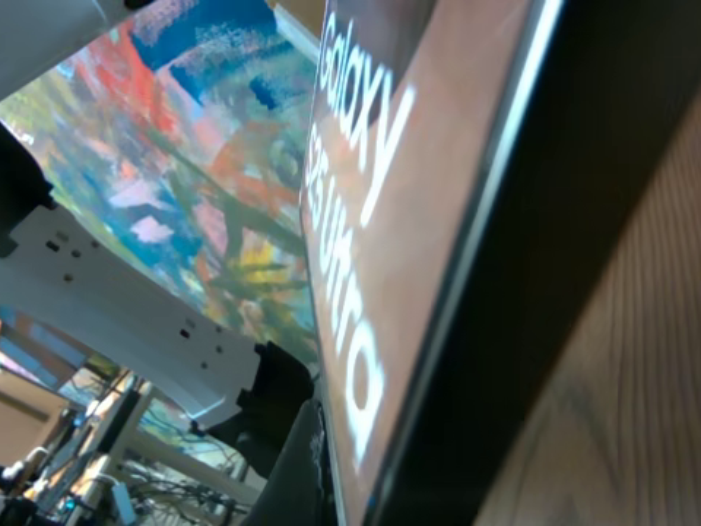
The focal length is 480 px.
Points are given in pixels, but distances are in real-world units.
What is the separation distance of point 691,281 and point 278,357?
30.0cm

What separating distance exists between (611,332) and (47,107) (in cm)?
119.3

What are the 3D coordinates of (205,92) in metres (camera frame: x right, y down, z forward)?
(-0.278, -0.325, 0.891)

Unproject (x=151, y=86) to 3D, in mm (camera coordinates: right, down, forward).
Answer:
(-395, -349, 919)

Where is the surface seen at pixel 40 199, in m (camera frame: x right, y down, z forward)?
(-0.208, -0.043, 0.307)

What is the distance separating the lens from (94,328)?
309 mm

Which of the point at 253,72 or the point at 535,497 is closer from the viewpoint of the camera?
the point at 535,497

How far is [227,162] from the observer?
1.018 metres

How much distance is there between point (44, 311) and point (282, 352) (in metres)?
0.178

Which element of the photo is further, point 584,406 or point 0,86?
point 584,406

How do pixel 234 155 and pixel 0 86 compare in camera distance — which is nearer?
pixel 0 86

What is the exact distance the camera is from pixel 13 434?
11.195 ft

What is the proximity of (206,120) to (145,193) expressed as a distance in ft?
1.136

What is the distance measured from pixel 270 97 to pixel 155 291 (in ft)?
2.003

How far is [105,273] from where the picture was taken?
31.9 cm

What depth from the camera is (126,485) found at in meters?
1.279

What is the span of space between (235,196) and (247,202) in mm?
30

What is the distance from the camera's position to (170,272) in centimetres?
144.5

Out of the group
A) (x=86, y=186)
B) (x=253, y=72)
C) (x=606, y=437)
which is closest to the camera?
(x=606, y=437)

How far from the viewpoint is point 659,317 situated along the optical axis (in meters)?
0.320

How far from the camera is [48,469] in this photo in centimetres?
203.2

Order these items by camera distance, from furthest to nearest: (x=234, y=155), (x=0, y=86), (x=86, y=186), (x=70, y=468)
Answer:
(x=70, y=468), (x=86, y=186), (x=234, y=155), (x=0, y=86)

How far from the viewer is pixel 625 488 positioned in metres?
0.277
